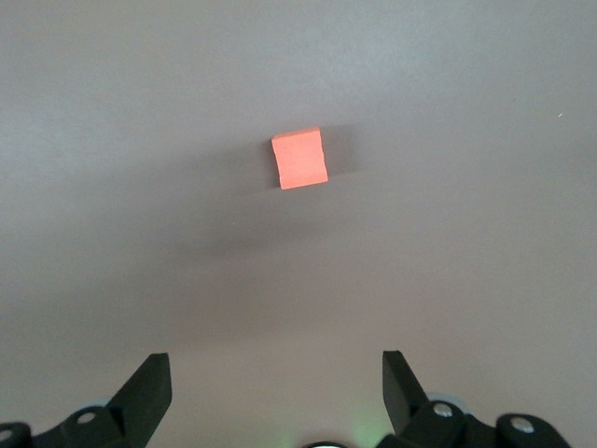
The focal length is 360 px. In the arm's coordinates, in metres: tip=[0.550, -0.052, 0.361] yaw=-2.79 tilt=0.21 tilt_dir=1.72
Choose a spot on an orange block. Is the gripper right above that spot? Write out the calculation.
Orange block: pixel (297, 149)
Spot straight below the gripper: (300, 186)
Error right in the picture ≈ -0.002 m
Error up in the picture ≈ 0.057 m
Picture right, in the arm's axes = (cos(yaw), sin(yaw)) = (cos(-2.79), sin(-2.79)) = (-0.939, -0.344)
Picture up, in the arm's axes = (-sin(yaw), cos(yaw)) = (0.344, -0.939)
Move = error right × picture right + error up × picture up = -0.002 × (-0.939, -0.344) + 0.057 × (0.344, -0.939) = (0.021, -0.053) m
Target = tip + move = (0.550, -0.052) + (0.021, -0.053) = (0.571, -0.105) m
Distance to move = √(0.021² + (-0.053)²) = 0.057 m
Lined up (within 0.02 m)? 0.057 ≥ 0.02, so no
